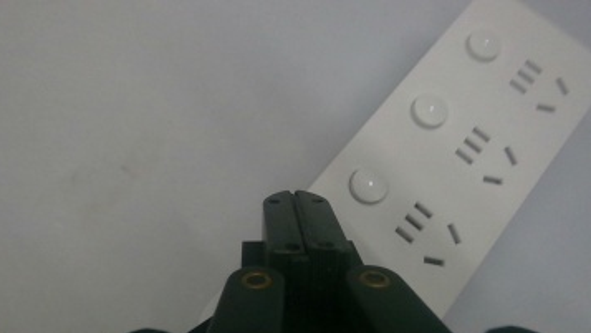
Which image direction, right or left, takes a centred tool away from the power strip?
left
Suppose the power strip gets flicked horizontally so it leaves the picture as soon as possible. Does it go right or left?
right
